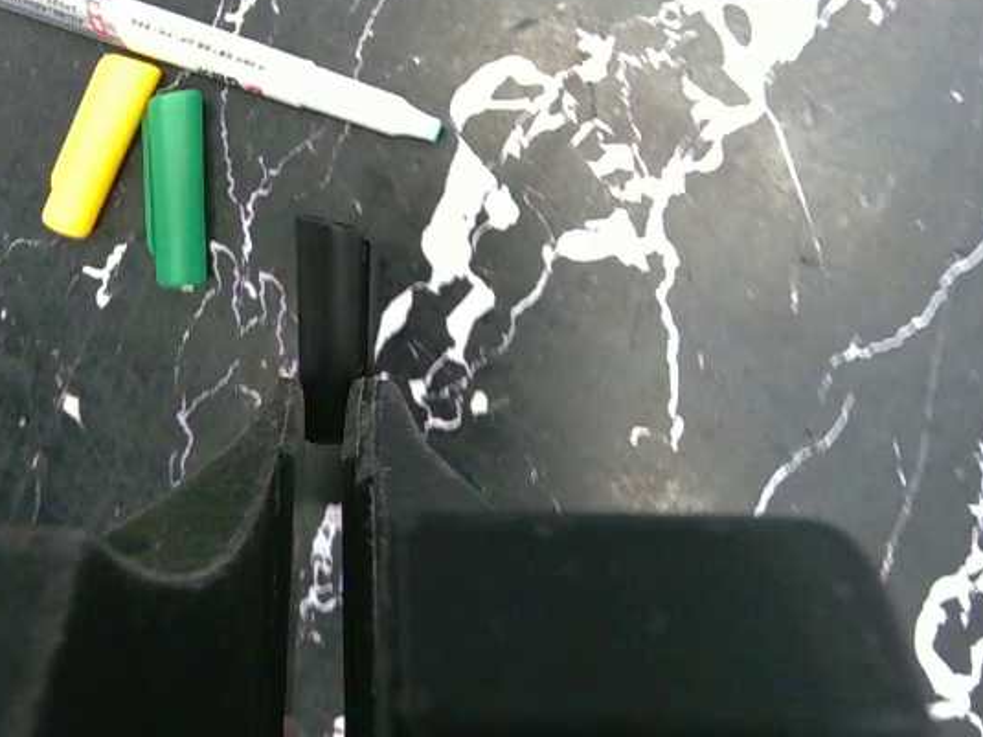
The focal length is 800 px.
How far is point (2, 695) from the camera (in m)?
0.031
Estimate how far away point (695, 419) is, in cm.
17.2
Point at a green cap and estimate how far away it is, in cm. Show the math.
Location: (175, 186)
Edges: (171, 91), (178, 289)
Size in the image = √((178 - 171)² + (289 - 91)²) = 198 px
Physical size ≈ 4.2 cm
Distance from the camera = focal length · physical size / size in the image = 800 · 4.2 / 198 = 17.0 cm
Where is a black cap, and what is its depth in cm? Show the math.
Location: (333, 306)
Edges: (299, 330), (369, 328)
Size in the image = √((369 - 299)² + (330 - 328)²) = 70 px
Physical size ≈ 1.3 cm
Distance from the camera = focal length · physical size / size in the image = 800 · 1.3 / 70 = 14.9 cm
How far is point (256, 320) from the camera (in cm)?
18.3
